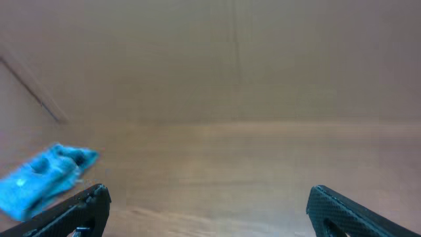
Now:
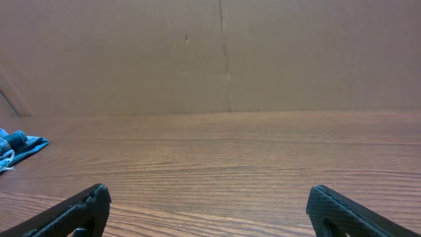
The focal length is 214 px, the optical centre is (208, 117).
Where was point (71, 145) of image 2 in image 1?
[116, 157]
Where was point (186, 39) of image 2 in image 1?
[203, 64]
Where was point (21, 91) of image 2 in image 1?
[60, 104]
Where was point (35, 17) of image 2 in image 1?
[68, 47]
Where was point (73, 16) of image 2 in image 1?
[102, 46]
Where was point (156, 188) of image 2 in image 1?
[194, 199]
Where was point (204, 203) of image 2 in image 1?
[231, 212]
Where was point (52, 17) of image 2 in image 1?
[83, 47]
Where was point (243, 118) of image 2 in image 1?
[255, 128]
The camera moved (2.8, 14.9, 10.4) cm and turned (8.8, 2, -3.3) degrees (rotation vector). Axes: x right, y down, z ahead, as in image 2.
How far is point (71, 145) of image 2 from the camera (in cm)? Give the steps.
Match in image 1: (116, 157)
Lens distortion: small
Without the rotation = (116, 157) rotated by (-8.8, -2, 3.3) degrees = (100, 187)
Shift in y = 187 - 145 = 42 px
Pixels from centre = 187 - 117 = 70 px
Depth = (focal length × move down - pixels from centre × move ahead) / shift = (214 × 14.9 - 70 × 10.4) / 42 = (3188.6 - 728) / 42 = 2460.6 / 42 = 58.6 cm
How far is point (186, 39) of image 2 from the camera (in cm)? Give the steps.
Match in image 1: (203, 64)
Lens distortion: small
Without the rotation = (203, 64) rotated by (-8.8, -2, 3.3) degrees = (198, 97)
Shift in y = 97 - 39 = 58 px
Pixels from centre = 97 - 117 = -20 px
Depth = (focal length × move down - pixels from centre × move ahead) / shift = (214 × 14.9 - (-20) × 10.4) / 58 = (3188.6 - (-208)) / 58 = 3396.6 / 58 = 58.6 cm
